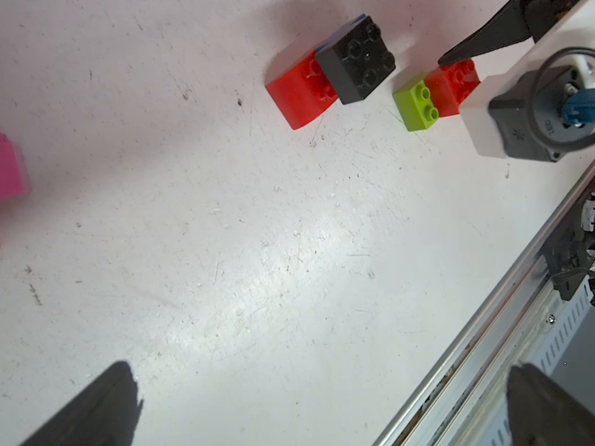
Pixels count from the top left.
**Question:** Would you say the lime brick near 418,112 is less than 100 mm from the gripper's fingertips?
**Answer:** no

